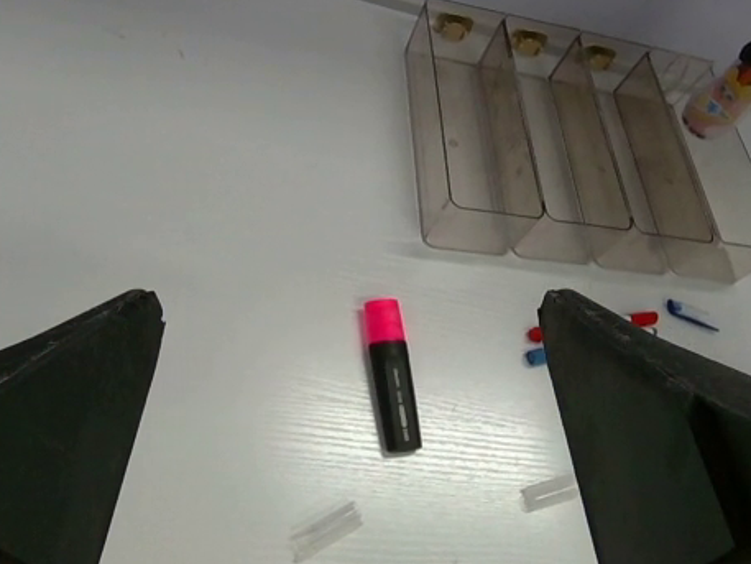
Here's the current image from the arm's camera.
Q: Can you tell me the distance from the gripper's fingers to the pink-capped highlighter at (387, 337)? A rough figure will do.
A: That's about 29 centimeters.
